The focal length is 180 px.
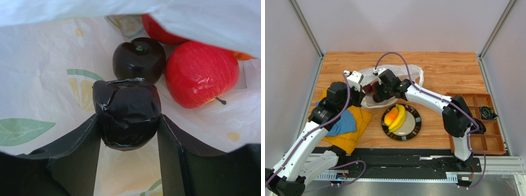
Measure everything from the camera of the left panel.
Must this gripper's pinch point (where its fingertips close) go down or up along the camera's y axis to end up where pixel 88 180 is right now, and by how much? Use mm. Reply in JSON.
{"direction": "down", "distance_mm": 30}

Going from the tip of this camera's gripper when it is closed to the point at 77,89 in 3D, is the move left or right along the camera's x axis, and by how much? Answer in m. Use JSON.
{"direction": "left", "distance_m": 0.058}

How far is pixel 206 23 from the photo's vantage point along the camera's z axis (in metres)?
0.178

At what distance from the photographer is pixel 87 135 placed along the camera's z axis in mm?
96

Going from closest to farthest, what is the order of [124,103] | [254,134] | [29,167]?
[29,167] → [124,103] → [254,134]

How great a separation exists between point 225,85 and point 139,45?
0.100 meters

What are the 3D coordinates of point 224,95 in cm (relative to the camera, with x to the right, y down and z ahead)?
(10.8, -0.3, 20.3)

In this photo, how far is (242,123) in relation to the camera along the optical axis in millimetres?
185

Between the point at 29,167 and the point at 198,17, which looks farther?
the point at 198,17

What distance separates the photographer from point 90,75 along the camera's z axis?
0.215m

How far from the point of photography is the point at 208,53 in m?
0.175

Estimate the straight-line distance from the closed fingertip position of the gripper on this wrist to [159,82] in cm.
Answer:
10.0

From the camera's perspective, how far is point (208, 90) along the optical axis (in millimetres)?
179

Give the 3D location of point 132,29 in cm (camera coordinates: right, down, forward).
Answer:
(0.4, -9.7, 24.7)

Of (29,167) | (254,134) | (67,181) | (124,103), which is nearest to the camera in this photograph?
(29,167)

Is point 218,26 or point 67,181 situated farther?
point 218,26

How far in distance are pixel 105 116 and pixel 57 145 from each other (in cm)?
4.7

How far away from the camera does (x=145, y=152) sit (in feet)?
0.635

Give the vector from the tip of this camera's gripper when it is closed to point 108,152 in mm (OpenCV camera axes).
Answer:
(-22, 43, 41)

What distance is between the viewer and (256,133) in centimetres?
17.5

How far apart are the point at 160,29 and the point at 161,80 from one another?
0.066 m

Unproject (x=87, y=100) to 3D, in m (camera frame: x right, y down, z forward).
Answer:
(-0.050, 0.003, 0.202)

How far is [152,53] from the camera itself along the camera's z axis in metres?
0.195

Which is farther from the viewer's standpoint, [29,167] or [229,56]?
[229,56]

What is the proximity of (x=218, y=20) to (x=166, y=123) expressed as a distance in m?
0.132

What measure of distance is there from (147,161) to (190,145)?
0.120 metres

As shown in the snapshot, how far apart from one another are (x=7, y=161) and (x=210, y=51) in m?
0.185
